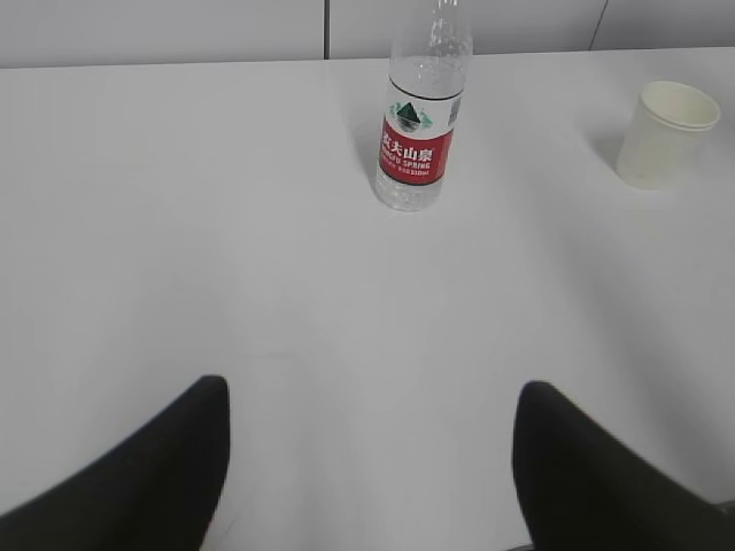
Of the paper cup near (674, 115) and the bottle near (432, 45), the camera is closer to the bottle.
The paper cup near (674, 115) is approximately 6 cm in width.
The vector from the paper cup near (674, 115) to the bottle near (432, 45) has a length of 29 cm.
